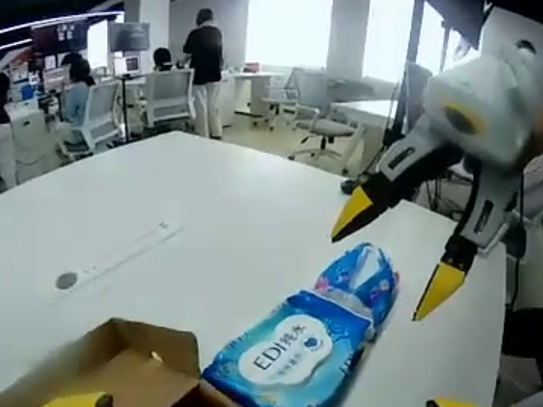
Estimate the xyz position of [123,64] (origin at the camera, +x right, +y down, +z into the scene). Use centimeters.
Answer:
(-161.9, -161.3, 305.2)

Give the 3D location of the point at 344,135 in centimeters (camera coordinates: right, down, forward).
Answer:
(64.5, -62.2, 277.6)

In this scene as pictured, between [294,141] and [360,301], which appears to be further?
[294,141]

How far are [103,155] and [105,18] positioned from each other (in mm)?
6278

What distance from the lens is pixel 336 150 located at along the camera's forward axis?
317.8 centimetres

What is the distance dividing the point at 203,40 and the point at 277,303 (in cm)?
310.8

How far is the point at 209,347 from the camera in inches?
13.58

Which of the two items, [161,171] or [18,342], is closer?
[18,342]

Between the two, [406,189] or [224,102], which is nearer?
[406,189]

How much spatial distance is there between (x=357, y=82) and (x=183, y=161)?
3666mm

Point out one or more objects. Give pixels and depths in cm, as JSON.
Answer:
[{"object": "box", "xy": [43, 395], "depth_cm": 22.4}, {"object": "wipes pack", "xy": [286, 359], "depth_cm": 29.1}]

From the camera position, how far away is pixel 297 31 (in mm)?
4401

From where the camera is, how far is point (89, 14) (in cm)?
492.3

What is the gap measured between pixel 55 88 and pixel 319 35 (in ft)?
11.762

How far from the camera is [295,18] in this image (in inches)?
171.18

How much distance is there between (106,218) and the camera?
59.3cm

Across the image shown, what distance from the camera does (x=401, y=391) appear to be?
0.297 meters

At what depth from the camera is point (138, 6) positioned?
4.459 m
